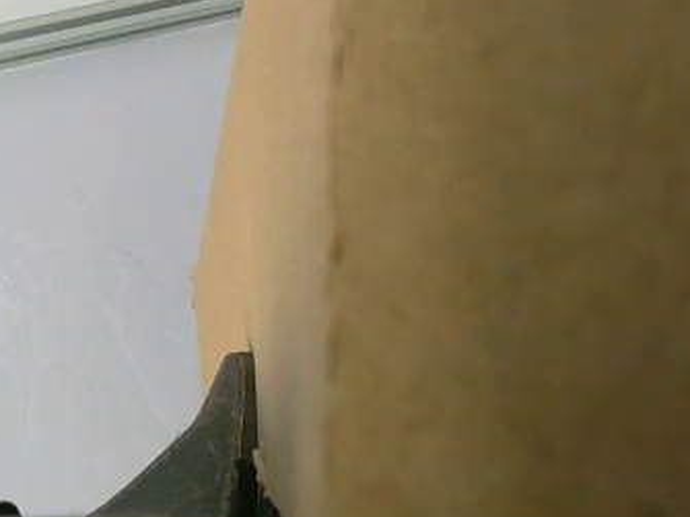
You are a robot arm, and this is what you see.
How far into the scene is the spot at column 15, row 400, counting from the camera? 66.2 cm.
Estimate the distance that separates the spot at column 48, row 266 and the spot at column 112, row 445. 16.7 cm.
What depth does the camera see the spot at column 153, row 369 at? 69.2 cm.
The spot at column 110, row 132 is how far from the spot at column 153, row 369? 22.3 cm.
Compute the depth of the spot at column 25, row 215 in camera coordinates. 70.0 cm.
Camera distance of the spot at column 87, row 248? 70.5 cm.
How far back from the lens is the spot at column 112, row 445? 67.0 cm.
